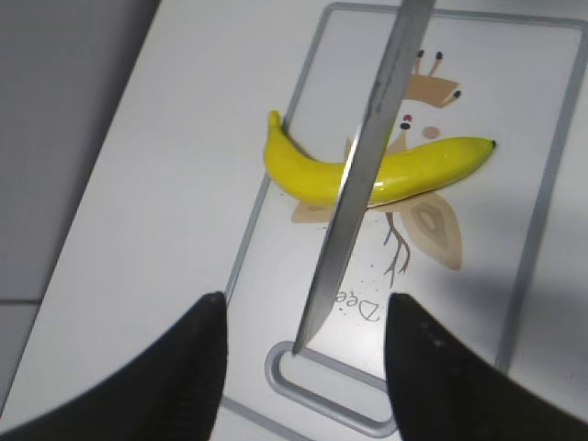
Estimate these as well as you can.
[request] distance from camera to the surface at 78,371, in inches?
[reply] 17.3
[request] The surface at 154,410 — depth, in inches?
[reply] 2.7
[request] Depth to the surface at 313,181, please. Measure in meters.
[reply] 0.341
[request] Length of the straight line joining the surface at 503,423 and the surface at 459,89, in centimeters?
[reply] 32.9
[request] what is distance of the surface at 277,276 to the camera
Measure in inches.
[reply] 14.8
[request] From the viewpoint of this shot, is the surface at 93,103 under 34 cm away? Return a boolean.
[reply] False
